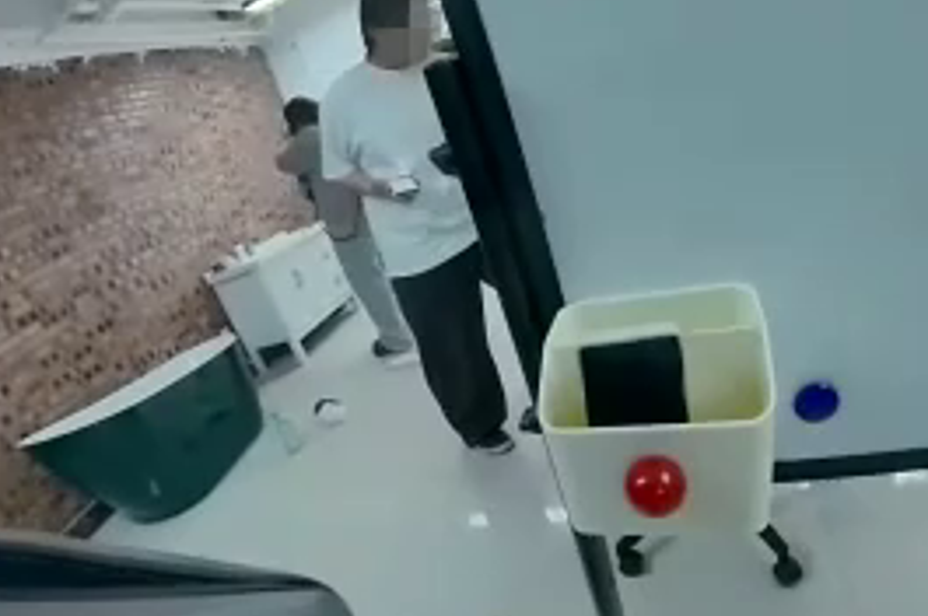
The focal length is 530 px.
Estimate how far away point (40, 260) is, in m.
2.348
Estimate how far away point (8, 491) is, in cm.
211.6
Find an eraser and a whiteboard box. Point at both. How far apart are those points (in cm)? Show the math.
Eraser: at (635, 379), depth: about 28.7 cm
Whiteboard box: at (723, 481), depth: about 23.3 cm
Gap across the image: about 5.4 cm
Depth gap = 28.7 - 23.3 = 5.4 cm
Straight-line distance = sqrt(gap across the image^2 + depth gap^2) = sqrt(5.4^2 + 5.4^2) = 7.6 cm
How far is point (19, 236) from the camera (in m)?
2.247
